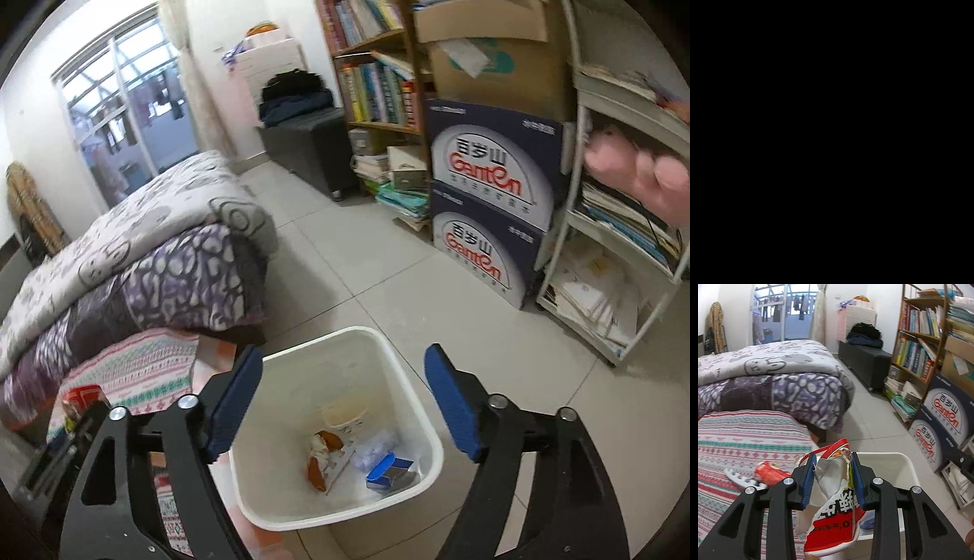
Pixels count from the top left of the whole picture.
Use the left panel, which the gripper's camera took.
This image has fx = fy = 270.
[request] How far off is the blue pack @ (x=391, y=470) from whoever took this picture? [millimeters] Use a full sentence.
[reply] Looking through the camera, the blue pack @ (x=391, y=470) is about 301 millimeters away.
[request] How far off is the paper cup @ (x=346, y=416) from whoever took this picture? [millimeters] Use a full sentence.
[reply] Looking through the camera, the paper cup @ (x=346, y=416) is about 440 millimeters away.
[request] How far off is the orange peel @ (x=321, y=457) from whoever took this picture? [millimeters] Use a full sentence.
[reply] Looking through the camera, the orange peel @ (x=321, y=457) is about 437 millimeters away.
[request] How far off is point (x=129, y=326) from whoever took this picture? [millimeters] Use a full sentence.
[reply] Looking through the camera, point (x=129, y=326) is about 441 millimeters away.
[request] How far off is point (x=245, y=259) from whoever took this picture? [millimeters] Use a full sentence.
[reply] Looking through the camera, point (x=245, y=259) is about 554 millimeters away.
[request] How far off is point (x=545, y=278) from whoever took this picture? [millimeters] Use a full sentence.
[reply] Looking through the camera, point (x=545, y=278) is about 515 millimeters away.
